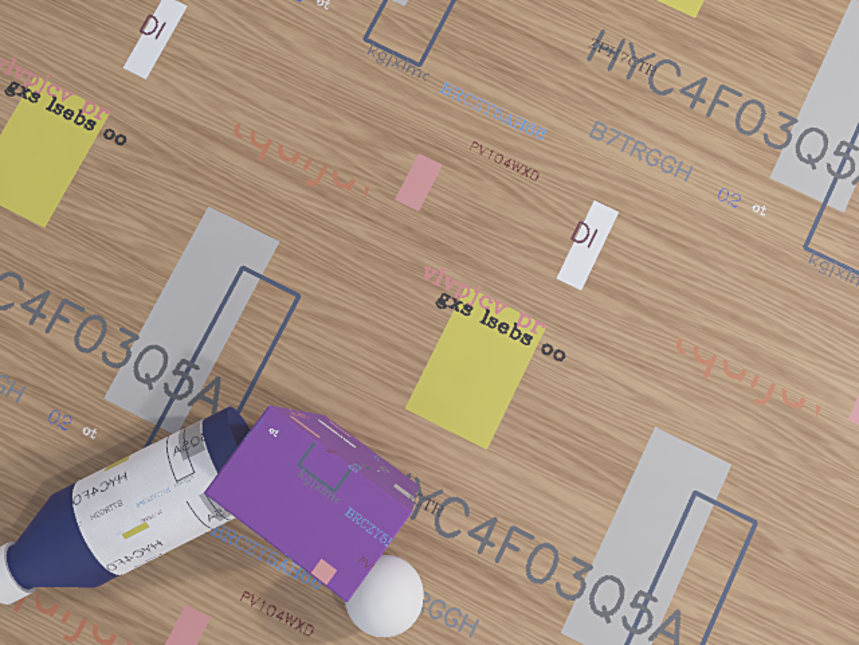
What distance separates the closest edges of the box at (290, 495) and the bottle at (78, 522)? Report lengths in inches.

Approx. 0.2 inches.

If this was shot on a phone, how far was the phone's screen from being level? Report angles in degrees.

Approx. 8 deg.

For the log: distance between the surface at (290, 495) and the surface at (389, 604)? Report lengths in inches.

Approx. 5.9 inches.

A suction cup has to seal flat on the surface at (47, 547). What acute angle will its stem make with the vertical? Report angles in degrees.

Approx. 26 deg.

